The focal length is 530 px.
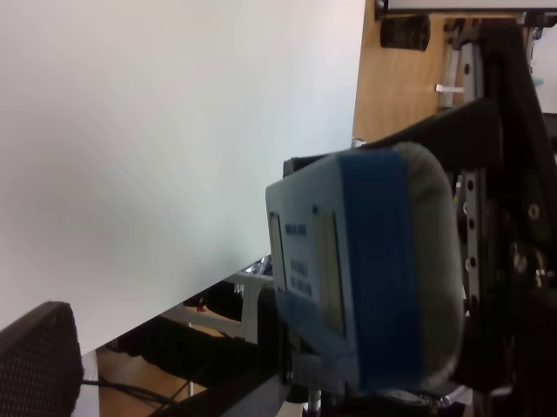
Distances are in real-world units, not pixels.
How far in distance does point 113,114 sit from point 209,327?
2.793 feet

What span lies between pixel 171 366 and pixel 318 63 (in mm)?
1067

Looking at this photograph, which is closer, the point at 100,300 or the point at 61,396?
the point at 61,396

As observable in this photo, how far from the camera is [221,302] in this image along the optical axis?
3.727 feet

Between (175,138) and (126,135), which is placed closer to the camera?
(126,135)

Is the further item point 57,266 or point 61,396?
point 57,266

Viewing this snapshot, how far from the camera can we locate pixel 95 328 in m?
0.382

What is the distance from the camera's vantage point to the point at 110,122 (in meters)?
0.364

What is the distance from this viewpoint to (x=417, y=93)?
228.31 inches

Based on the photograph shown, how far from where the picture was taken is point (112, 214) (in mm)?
380

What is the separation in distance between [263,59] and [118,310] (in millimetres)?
295

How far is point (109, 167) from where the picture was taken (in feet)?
1.212

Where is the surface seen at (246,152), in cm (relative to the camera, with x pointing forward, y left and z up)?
(54.8, 3.5, 5.9)

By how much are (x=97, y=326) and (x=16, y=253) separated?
95mm

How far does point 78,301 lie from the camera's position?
0.362m

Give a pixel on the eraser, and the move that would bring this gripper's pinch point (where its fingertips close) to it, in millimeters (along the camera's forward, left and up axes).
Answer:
[375, 270], offset (-18, -14, 16)

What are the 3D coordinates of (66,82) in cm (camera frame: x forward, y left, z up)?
(32.7, 13.1, 7.8)

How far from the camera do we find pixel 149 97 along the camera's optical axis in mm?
397
